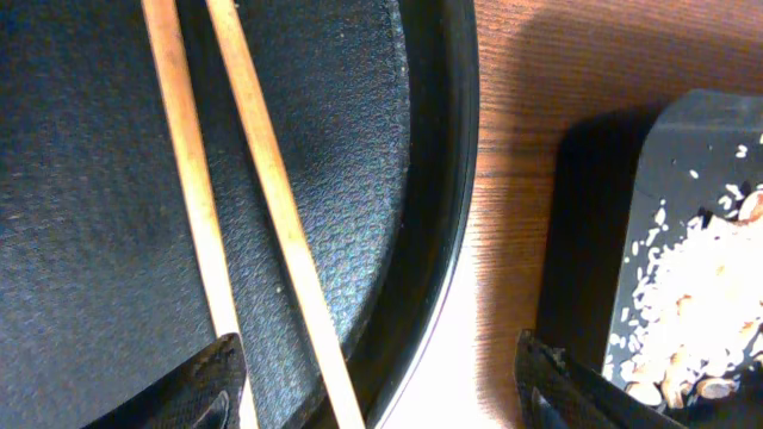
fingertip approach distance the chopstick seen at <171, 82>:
0.044 m
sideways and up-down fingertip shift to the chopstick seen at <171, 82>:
left 0.059 m and up 0.058 m
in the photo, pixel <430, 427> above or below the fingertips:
below
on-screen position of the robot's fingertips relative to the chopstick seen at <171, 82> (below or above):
below
